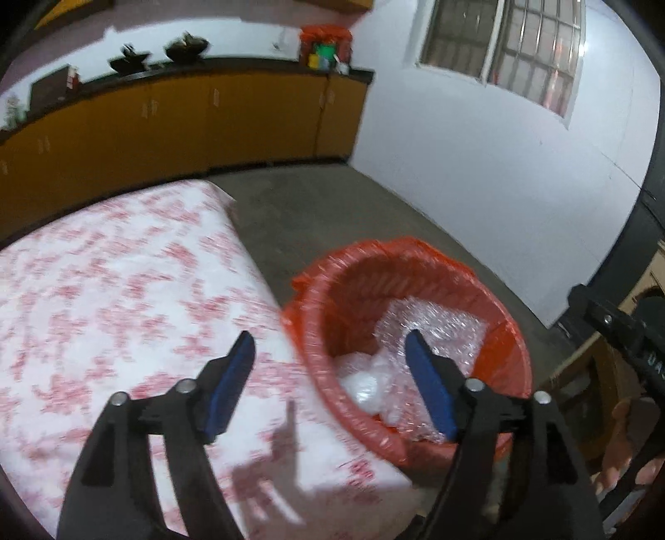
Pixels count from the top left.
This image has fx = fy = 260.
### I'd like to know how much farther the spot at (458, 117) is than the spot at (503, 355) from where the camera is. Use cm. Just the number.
89.8

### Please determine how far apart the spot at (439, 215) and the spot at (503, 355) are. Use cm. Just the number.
141.6

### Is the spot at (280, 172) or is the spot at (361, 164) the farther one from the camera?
spot at (361, 164)

